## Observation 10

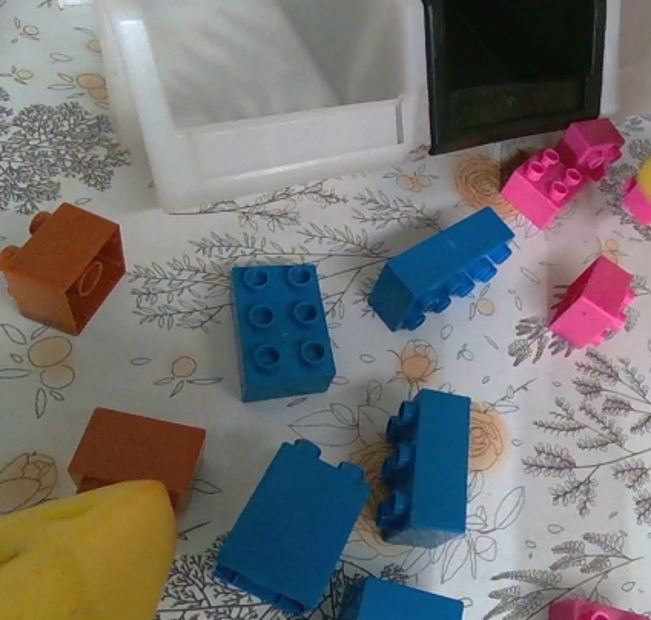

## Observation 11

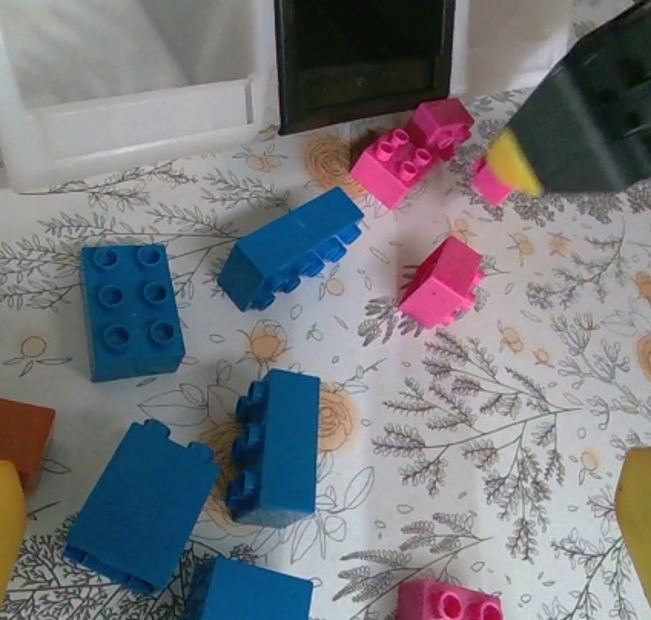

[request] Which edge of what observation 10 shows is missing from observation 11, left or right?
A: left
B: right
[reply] A
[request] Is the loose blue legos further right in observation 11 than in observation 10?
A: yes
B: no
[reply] B
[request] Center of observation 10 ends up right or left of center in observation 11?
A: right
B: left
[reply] B
